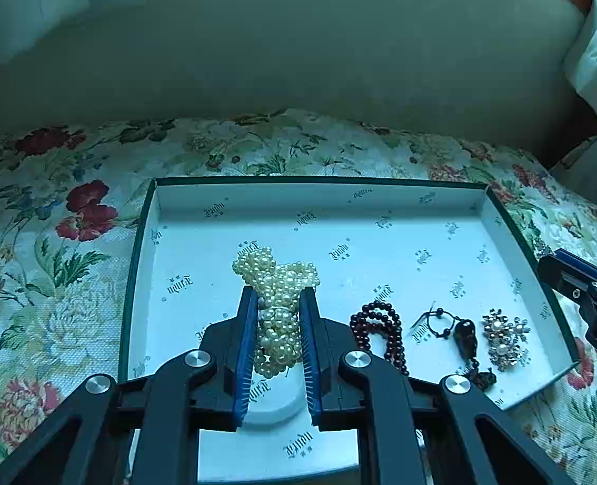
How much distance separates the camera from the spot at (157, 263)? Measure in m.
0.227m from the camera.
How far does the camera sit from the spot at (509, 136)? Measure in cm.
Around 56.6cm.
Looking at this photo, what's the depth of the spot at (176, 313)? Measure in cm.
Roughly 20.6cm from the viewpoint.
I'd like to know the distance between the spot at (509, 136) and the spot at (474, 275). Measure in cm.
I get 49.1cm.
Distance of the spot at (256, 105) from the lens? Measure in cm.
I'd say 42.1cm.
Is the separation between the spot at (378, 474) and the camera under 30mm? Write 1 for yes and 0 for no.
0
